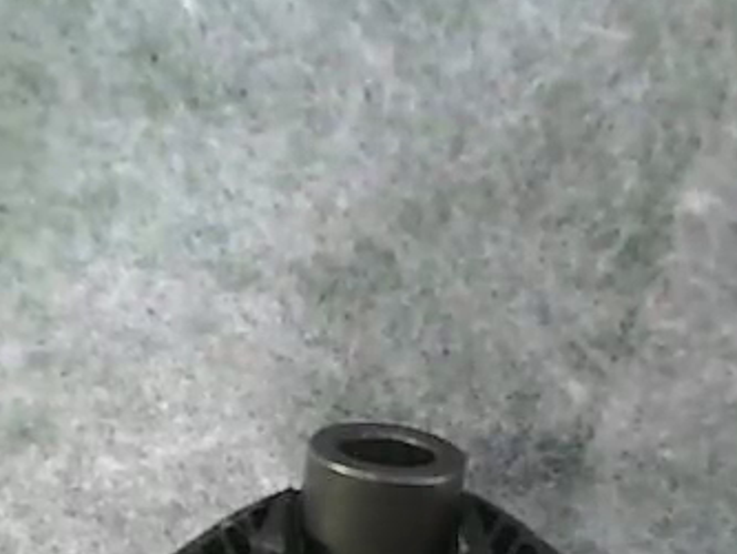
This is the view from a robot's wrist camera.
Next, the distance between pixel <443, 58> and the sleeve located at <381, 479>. 49 mm
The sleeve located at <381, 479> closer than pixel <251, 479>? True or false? true
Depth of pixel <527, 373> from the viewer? 123 mm
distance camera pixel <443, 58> 119 mm
